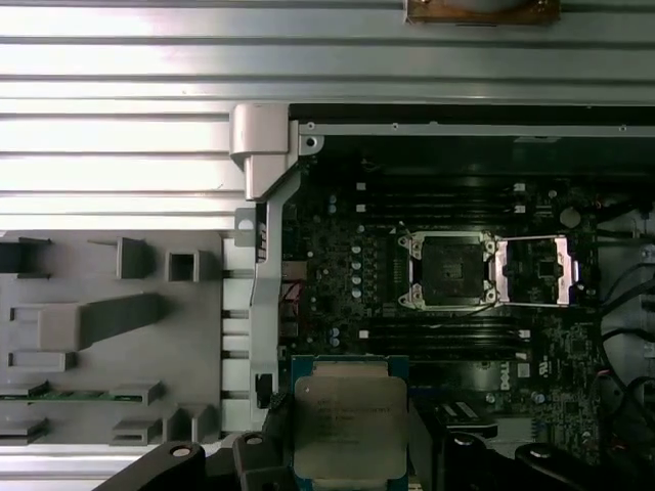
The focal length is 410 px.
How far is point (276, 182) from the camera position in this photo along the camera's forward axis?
243mm

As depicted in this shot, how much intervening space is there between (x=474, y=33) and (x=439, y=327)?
304 mm

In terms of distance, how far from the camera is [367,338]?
1.231 ft

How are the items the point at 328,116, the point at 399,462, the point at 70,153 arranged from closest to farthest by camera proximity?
the point at 399,462 < the point at 328,116 < the point at 70,153

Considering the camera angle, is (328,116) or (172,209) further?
(172,209)

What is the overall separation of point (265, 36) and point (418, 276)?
28.9 cm

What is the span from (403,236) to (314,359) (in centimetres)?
24.5

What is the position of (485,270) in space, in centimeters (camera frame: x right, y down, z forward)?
(15.1, 2.0, 38.3)

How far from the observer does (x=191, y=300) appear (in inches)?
15.67

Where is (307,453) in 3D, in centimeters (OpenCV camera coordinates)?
(-0.7, 7.6, 15.1)

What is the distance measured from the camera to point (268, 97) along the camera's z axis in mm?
413

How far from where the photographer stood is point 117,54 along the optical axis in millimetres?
414

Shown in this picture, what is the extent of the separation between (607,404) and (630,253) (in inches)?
5.95

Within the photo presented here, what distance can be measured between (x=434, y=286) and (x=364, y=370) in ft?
0.794

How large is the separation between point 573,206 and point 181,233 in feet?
1.259

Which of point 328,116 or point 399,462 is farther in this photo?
point 328,116

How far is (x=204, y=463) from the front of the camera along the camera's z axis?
4.05 inches

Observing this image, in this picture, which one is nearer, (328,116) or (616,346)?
(328,116)

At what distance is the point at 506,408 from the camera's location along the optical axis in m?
0.382

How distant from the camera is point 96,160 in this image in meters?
0.409

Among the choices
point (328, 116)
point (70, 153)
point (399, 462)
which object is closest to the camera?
point (399, 462)

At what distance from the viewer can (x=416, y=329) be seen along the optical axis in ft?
1.252

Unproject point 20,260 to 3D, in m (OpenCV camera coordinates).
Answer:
(-0.300, 0.011, 0.396)
